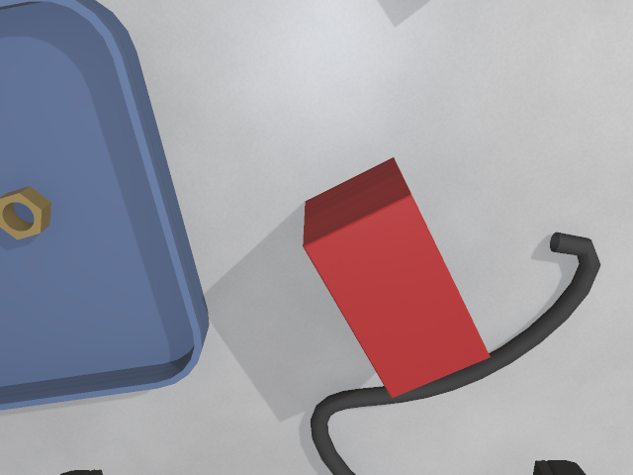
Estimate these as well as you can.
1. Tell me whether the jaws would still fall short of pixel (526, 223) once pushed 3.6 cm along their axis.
Yes
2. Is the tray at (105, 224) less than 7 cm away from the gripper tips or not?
No
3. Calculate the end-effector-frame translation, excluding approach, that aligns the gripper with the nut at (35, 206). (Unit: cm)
You'd go 8.0 cm left and 2.1 cm up.
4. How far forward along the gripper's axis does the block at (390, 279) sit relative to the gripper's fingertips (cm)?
5.3 cm or so.
